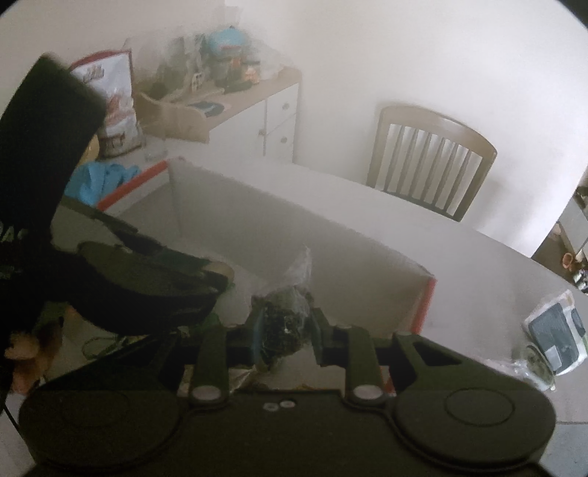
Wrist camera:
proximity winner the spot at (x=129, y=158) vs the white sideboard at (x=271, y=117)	The spot at (x=129, y=158)
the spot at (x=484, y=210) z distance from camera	94.4 cm
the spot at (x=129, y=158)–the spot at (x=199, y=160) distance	16.4 cm
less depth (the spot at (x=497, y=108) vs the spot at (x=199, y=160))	The spot at (x=199, y=160)
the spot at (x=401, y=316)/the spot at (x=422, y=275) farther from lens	The spot at (x=401, y=316)
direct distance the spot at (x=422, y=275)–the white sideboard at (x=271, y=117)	76.0 cm
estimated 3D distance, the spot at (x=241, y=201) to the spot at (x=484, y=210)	113.8 cm
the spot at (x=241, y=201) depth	23.9 cm
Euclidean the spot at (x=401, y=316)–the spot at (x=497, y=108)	97.4 cm
